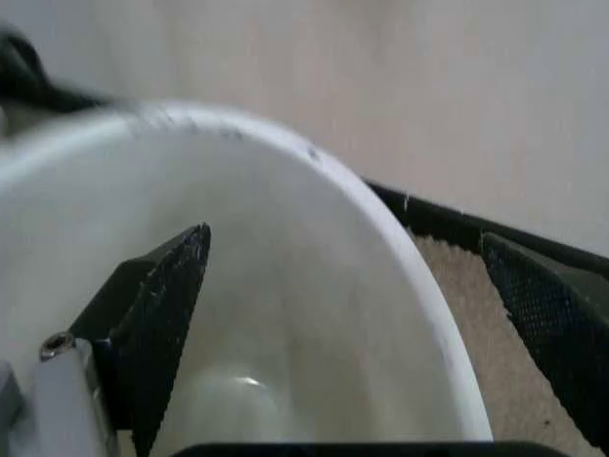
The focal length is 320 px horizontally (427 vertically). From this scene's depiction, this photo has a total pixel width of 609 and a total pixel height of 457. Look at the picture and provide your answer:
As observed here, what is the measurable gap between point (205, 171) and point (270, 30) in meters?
0.22

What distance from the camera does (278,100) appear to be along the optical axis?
406mm

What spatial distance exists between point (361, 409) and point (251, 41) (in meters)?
0.31

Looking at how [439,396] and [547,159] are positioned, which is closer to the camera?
[439,396]

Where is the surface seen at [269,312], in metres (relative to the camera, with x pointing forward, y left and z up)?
(0.237, 0.027, -0.047)

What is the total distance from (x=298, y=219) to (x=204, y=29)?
0.28 meters

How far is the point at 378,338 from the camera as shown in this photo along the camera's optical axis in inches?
6.97

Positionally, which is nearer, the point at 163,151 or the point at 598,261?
the point at 163,151

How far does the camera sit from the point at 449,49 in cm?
31.7

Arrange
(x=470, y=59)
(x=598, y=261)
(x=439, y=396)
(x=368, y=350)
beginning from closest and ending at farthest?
1. (x=439, y=396)
2. (x=368, y=350)
3. (x=470, y=59)
4. (x=598, y=261)

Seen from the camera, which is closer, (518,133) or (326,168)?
(326,168)

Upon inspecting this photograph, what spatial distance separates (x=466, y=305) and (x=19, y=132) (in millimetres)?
726

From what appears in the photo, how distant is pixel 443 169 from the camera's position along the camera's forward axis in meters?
0.40

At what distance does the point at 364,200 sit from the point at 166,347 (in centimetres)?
10.9

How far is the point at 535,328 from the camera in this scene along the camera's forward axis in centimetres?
9.2

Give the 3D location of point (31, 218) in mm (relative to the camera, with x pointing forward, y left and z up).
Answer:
(153, 133, 4)

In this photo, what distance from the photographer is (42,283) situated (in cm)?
16.9

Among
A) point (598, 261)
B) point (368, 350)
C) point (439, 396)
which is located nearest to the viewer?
point (439, 396)

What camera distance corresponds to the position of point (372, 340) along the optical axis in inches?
7.13

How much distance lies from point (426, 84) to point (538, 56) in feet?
0.33

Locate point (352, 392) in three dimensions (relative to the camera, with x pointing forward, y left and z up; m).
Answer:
(0.204, -0.031, -0.079)

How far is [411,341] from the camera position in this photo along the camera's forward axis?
157 millimetres

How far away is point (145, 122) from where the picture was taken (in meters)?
0.16
